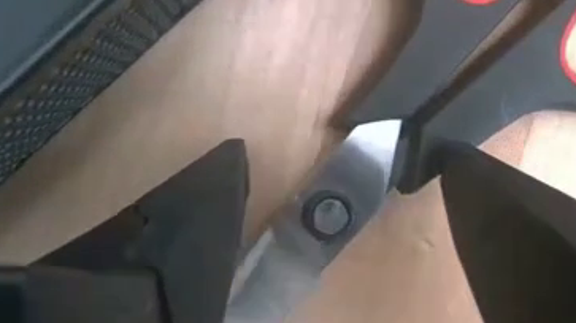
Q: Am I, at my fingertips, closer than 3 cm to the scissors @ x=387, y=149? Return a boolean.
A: True
